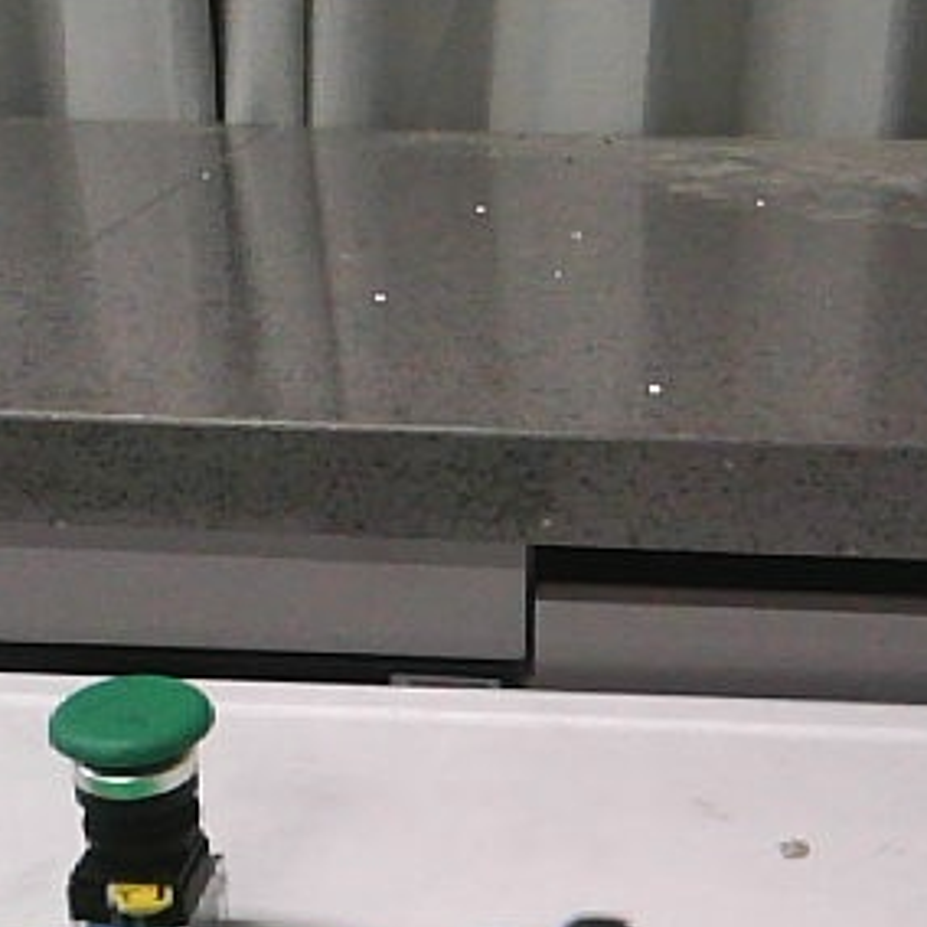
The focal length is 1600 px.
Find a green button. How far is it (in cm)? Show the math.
Pixel: (128, 722)
Opposite edges: (50, 724), (210, 724)
Size in the image = 210 - 50 = 160 px
Actual size ≈ 3.7 cm
Distance from the camera = focal length · actual size / size in the image = 1600 · 3.7 / 160 = 37.0 cm
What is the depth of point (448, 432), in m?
0.513
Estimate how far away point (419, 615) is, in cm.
55.8
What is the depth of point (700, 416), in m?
0.528
